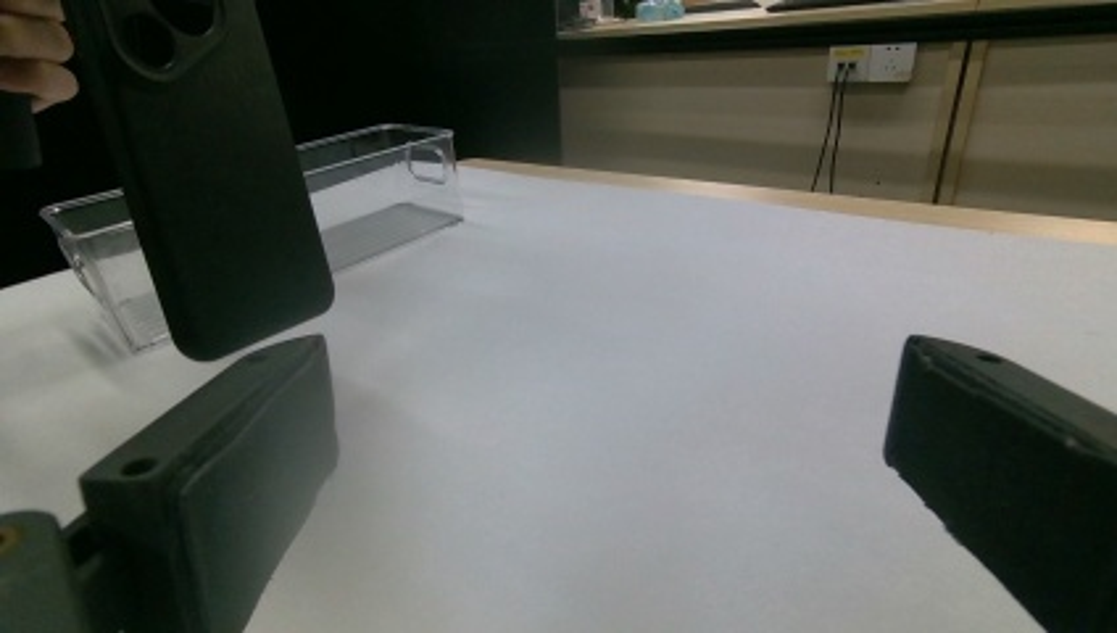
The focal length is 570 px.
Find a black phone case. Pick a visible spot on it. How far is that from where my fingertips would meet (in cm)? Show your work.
Where the fingertips would meet: pixel (602, 359), depth ≈ 11.2 cm
Black phone case: pixel (175, 64), depth ≈ 20.0 cm
Forward = object depth − fingertip depth = 20.0 − 11.2 = 8.8 cm
Right of the fingertips ≈ -14.3 cm
Down from the fingertips ≈ -9.7 cm
Straight-line distance = √(forward² + right² + down²) = √(8.8² + (-14.3)² + (-9.7)²) = 19.4 cm
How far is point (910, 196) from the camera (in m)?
1.387
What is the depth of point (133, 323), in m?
0.331
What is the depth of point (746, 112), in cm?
152.9
